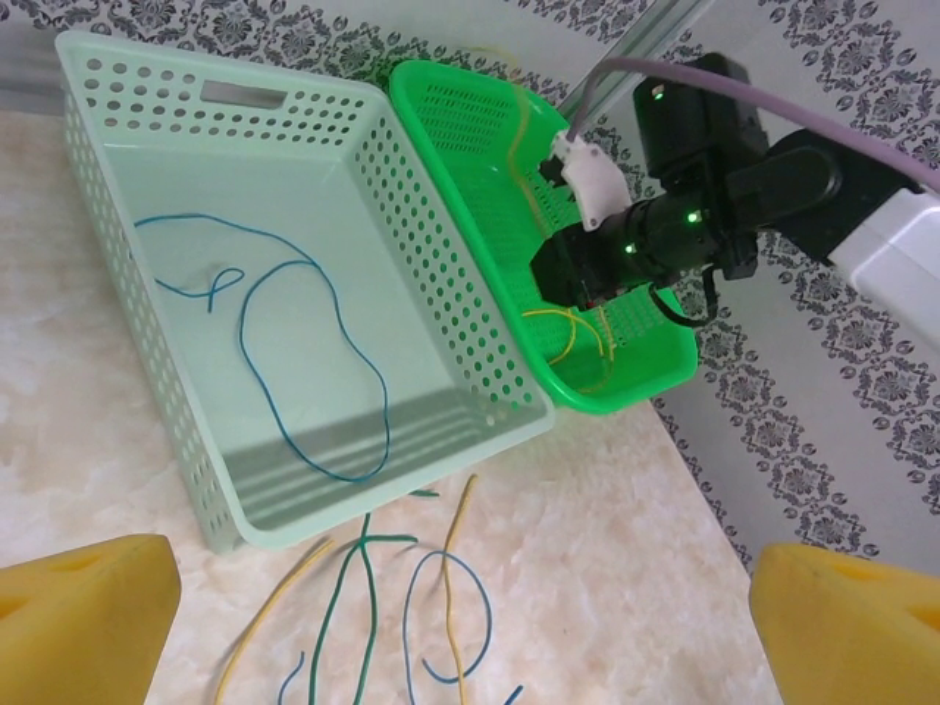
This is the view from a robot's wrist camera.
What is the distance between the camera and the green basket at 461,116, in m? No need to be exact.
Roughly 0.63 m

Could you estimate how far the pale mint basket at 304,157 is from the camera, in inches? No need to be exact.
Roughly 21 in

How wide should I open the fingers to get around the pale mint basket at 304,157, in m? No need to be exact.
Roughly 0.26 m

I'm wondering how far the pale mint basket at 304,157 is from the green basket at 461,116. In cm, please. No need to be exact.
Roughly 19 cm

